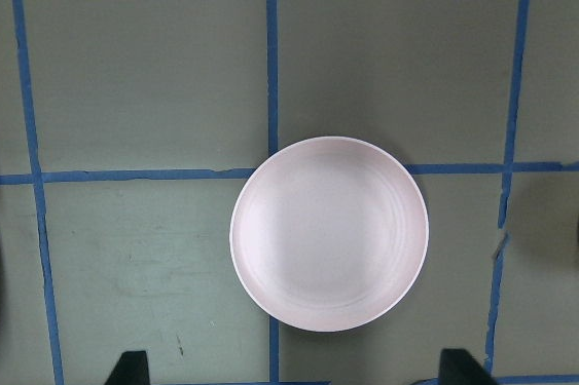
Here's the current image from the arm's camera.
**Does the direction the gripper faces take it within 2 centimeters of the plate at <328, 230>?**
No

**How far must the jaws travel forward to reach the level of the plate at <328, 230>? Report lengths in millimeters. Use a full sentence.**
Only counting the approach direction, the plate at <328, 230> is forward of the fingertip plane by 339 millimeters.

